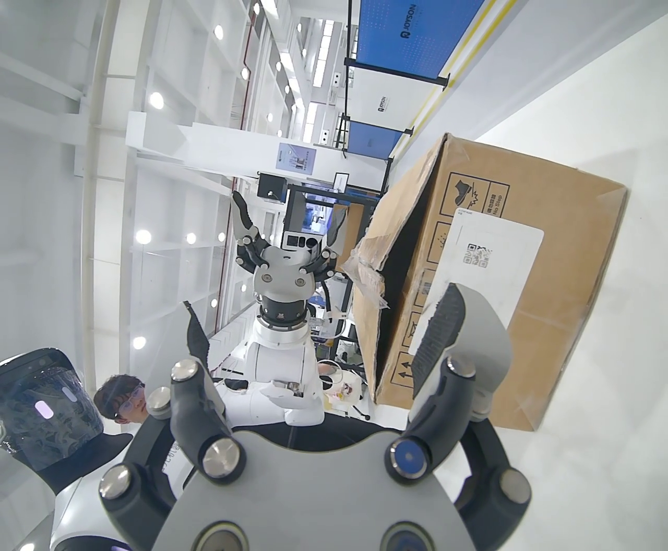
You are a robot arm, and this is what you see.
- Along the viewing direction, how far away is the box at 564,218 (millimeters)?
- 193 millimeters
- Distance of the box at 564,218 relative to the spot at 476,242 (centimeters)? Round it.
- 7 centimeters
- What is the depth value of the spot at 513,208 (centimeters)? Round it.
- 20 centimeters
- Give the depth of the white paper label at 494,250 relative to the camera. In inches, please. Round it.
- 8 inches
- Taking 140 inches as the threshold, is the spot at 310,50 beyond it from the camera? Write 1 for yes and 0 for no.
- 1
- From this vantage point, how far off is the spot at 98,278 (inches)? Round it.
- 128 inches
